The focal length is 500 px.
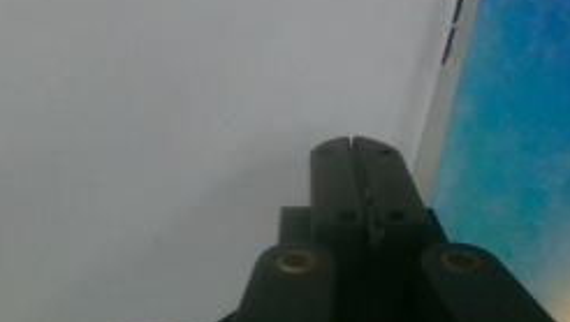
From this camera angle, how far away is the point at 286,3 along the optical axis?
0.132 m

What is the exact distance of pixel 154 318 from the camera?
10.5cm

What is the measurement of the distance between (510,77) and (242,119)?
6.9cm

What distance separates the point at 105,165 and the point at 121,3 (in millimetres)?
44

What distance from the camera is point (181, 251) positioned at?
0.109 meters

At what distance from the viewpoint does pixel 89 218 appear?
4.37 inches

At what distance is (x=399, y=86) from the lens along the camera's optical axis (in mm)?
124

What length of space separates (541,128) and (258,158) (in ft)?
0.230

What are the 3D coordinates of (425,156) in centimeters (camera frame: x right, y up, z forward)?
(3.3, 0.1, 11.9)

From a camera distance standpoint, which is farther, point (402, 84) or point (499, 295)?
point (402, 84)

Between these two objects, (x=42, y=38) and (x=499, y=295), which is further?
(x=42, y=38)

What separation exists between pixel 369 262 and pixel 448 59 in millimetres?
77

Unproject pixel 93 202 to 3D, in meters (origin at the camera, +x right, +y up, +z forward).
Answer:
(-0.042, -0.009, 0.112)

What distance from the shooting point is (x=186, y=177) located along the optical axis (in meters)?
0.115

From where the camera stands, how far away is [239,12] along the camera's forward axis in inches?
5.13

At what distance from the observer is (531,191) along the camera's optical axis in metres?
0.117

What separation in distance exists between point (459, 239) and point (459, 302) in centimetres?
5.2

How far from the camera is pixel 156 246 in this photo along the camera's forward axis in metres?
0.109

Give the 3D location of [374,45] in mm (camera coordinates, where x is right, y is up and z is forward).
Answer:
(23, 30, 128)

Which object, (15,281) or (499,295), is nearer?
(499,295)

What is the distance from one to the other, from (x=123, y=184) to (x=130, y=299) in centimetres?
2.5
